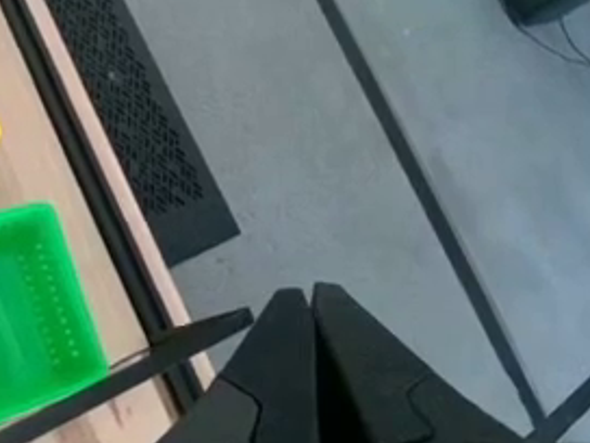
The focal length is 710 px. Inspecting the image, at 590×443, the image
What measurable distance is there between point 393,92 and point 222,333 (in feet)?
6.248

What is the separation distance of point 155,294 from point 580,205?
2.343m

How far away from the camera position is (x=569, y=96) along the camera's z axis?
2.795 m

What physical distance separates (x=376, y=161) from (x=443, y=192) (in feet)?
0.883

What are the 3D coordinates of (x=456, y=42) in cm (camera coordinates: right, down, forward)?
(55.5, -62.4, 246.7)

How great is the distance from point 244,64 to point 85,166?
1375 mm

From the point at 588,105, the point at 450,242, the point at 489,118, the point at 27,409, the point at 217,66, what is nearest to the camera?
the point at 27,409

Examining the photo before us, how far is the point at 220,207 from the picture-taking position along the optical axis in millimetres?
968

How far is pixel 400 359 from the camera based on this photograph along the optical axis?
0.262 ft

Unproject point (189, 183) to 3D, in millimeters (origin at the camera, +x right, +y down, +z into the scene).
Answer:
(-145, -52, 948)

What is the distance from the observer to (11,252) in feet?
1.416

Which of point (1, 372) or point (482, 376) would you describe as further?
point (482, 376)

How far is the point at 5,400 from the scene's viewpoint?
402 mm

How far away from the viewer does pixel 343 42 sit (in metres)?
2.131

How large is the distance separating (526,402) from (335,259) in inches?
29.68

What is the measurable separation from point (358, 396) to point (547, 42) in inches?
118.70

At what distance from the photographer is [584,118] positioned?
2.806 m

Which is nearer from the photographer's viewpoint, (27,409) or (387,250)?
(27,409)

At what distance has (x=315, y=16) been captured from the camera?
2.089 metres

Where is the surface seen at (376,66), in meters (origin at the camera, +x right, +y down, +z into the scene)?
(0.247, -0.482, 2.183)

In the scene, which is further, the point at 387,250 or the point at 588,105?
the point at 588,105

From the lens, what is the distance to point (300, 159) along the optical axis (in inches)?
73.85

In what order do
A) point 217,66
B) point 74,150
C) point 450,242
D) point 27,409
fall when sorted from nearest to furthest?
point 27,409
point 74,150
point 217,66
point 450,242
